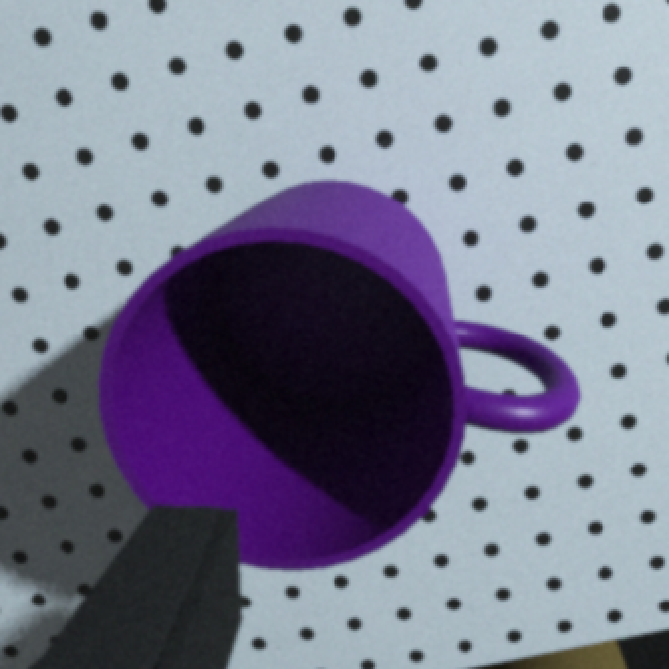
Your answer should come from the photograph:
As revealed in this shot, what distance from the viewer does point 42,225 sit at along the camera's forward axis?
26.2 centimetres

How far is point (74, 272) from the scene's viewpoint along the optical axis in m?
0.267

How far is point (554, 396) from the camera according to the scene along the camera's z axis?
0.587 ft

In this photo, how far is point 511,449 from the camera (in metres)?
0.270

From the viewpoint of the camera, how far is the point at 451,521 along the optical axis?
11.13 inches

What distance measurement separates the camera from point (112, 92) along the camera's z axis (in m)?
0.243

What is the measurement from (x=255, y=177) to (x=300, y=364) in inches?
2.80

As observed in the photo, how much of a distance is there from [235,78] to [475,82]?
83mm

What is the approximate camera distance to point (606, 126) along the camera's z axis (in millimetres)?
227

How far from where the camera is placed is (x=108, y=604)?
0.257 feet

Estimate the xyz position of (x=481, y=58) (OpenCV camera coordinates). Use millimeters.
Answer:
(50, -94, 225)

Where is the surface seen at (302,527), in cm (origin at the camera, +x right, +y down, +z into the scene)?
(-0.8, 5.0, 19.0)
